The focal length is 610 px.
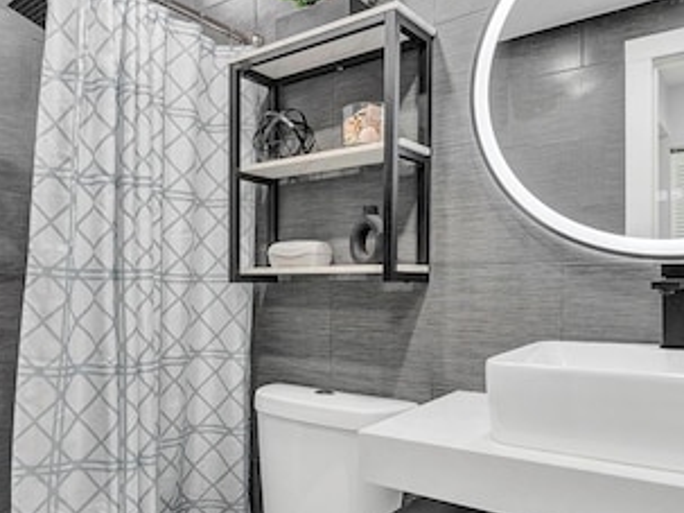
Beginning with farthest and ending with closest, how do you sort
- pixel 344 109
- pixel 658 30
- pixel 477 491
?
pixel 344 109 > pixel 658 30 > pixel 477 491

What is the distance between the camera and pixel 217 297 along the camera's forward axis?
185 cm

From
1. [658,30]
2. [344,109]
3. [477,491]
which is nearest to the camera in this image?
[477,491]

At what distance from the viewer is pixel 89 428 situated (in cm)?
146

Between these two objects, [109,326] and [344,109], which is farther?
[344,109]

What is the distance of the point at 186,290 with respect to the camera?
1801 mm

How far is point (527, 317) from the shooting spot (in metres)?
1.52

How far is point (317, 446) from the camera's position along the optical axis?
5.20ft

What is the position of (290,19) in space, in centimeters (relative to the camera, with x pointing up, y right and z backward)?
(67, -16, -177)

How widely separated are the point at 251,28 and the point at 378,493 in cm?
150

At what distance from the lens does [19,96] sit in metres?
2.21

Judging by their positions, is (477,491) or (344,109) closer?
(477,491)

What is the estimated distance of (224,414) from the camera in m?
1.84

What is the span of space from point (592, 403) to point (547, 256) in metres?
0.55

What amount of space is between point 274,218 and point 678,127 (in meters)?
1.08

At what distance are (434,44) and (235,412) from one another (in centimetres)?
119

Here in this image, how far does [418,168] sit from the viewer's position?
5.55ft

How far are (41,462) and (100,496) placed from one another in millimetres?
181

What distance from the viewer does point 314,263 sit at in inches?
67.7

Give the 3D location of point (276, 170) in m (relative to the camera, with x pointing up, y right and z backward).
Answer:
(0.25, -0.20, -1.80)

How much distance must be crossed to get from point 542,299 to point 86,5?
134 centimetres

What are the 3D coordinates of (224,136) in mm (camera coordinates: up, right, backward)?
(371, -376, -1900)

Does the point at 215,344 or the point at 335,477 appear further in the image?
the point at 215,344
